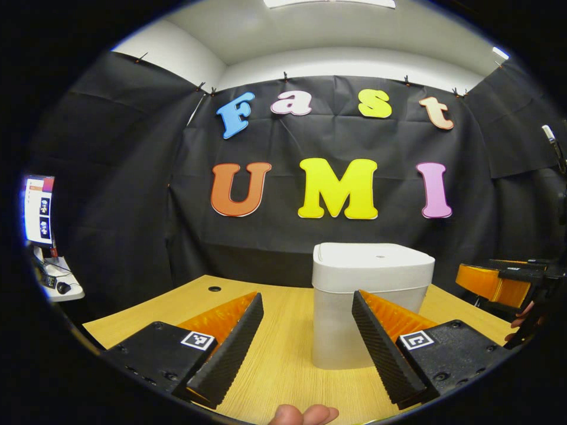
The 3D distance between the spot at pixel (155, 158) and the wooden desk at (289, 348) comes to 110.7 cm.
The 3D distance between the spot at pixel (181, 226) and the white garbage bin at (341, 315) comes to 91.0 cm.
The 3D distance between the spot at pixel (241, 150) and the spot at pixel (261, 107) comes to 31.2 cm.
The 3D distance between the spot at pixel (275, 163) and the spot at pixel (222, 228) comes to 40.9 cm.
